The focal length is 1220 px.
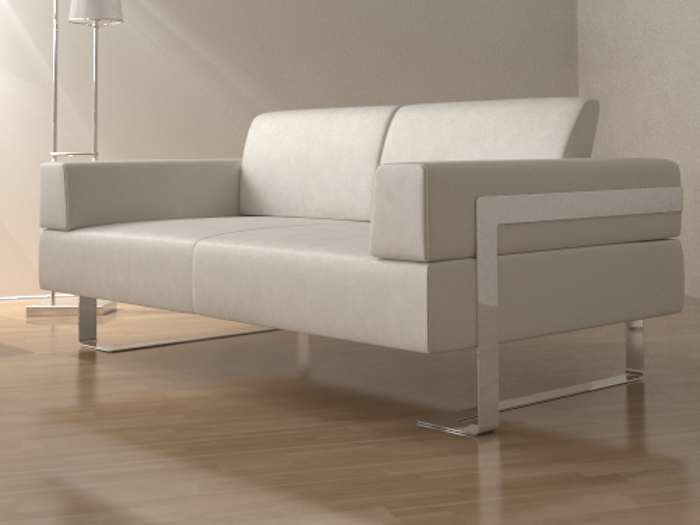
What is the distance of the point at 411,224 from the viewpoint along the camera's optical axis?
256 cm

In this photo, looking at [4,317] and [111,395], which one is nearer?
[111,395]

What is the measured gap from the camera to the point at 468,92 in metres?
5.72

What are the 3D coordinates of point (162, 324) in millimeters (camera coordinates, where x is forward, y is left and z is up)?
(4452, 652, -207)

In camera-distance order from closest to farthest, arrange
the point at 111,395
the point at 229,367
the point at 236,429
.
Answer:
the point at 236,429, the point at 111,395, the point at 229,367

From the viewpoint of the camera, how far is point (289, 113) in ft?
13.2

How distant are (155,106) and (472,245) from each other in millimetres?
3044

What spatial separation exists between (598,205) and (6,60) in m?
3.18

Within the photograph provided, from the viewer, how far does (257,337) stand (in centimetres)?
411

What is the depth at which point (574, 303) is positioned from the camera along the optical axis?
2.83 m

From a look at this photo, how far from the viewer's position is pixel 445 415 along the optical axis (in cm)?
285

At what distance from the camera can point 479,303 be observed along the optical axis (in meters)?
2.63

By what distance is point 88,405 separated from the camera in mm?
3089

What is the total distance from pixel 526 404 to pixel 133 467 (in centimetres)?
95

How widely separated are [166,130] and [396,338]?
3005 mm

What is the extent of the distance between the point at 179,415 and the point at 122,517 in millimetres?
785

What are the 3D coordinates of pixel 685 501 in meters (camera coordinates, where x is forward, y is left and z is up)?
(2.14, -0.58, -0.41)

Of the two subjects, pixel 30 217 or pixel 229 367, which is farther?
pixel 30 217

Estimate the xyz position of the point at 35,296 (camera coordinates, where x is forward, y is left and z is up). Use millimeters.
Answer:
(5321, 1305, -127)

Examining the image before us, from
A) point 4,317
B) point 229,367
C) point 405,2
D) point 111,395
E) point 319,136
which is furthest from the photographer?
point 405,2

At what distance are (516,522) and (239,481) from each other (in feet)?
1.85

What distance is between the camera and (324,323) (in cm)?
280

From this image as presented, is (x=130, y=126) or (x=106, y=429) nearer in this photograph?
(x=106, y=429)
